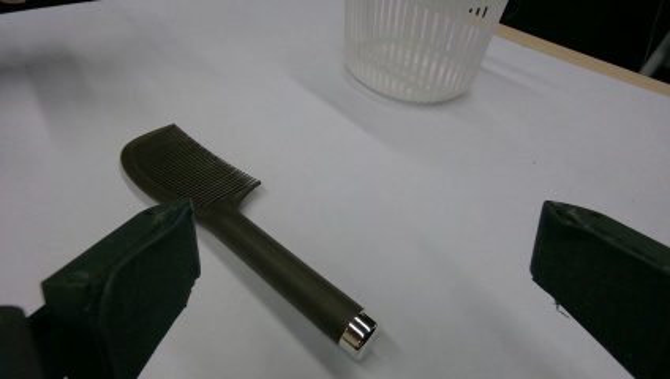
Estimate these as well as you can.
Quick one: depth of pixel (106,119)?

273mm from the camera.

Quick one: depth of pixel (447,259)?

187mm from the camera.

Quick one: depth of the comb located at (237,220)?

186mm from the camera.

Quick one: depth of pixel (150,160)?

230mm from the camera.

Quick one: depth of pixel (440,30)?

245mm from the camera.

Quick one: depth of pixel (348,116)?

283mm from the camera.

